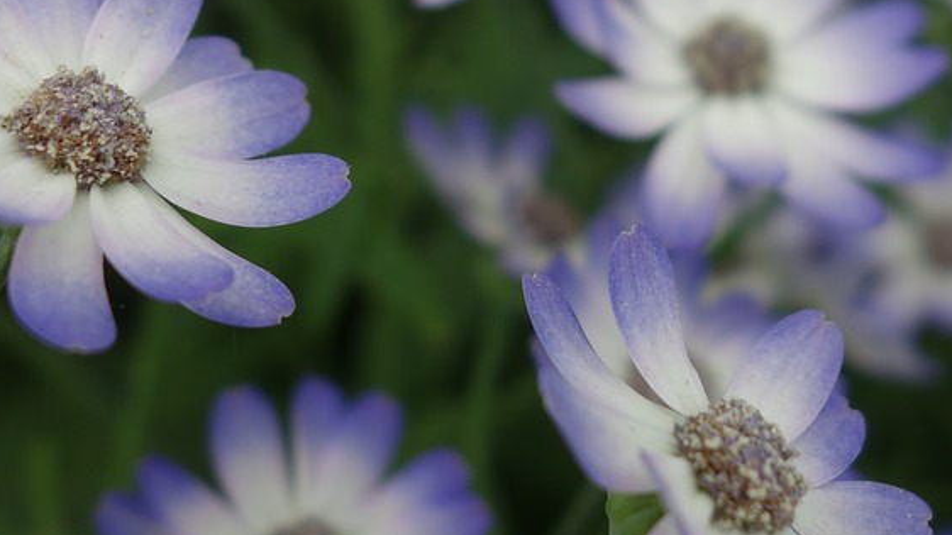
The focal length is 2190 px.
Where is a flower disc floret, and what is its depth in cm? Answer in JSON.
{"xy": [83, 129], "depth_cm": 19.1}
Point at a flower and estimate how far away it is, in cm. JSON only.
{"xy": [68, 127], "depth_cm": 19.1}
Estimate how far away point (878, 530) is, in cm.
18.3
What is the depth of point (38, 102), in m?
0.193
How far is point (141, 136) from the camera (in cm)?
19.3
